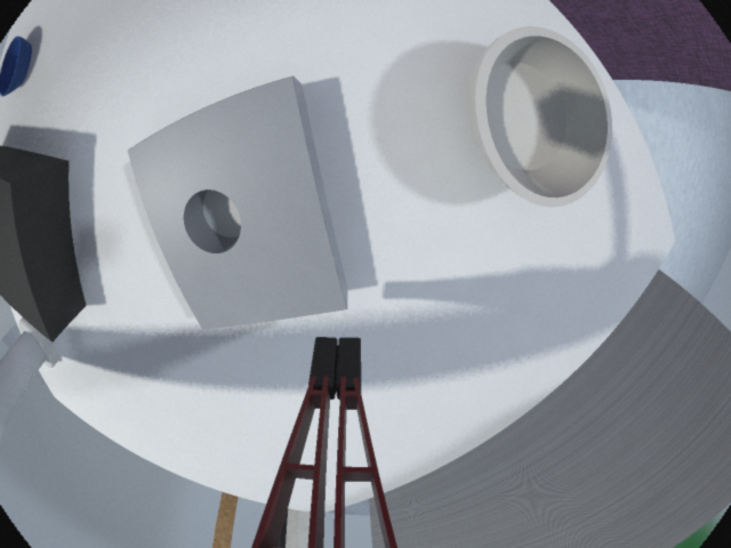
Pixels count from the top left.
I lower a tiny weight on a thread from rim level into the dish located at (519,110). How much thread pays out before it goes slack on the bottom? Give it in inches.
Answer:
1.0 inches
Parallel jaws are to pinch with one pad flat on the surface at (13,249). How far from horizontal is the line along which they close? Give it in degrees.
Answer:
90°
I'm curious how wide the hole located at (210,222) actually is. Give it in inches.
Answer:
1.3 inches
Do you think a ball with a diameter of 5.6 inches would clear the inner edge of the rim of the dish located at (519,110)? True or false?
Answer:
false
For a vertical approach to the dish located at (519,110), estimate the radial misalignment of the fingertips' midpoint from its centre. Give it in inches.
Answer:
5.7 inches
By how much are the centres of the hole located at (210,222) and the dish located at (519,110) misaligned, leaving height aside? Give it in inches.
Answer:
6.5 inches
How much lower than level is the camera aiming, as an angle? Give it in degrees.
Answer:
60°
